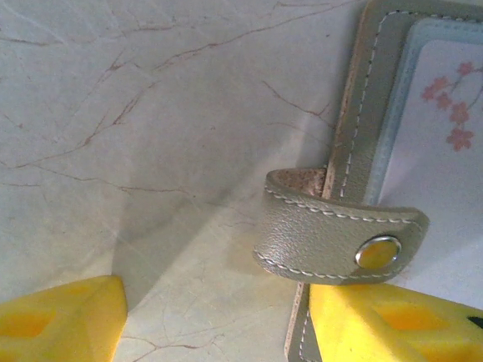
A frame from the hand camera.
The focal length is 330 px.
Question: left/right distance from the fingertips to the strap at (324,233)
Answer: 0.022 metres right.

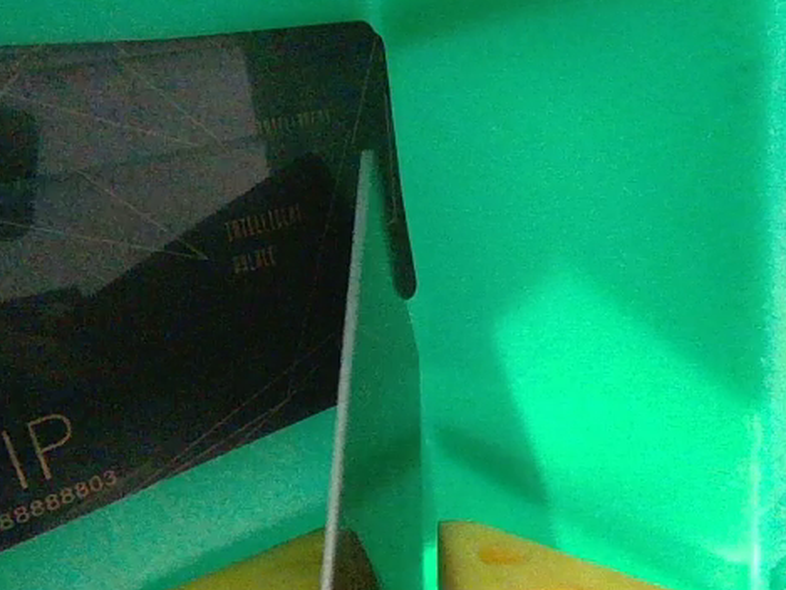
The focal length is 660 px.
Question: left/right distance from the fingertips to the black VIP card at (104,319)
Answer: 0.047 metres left.

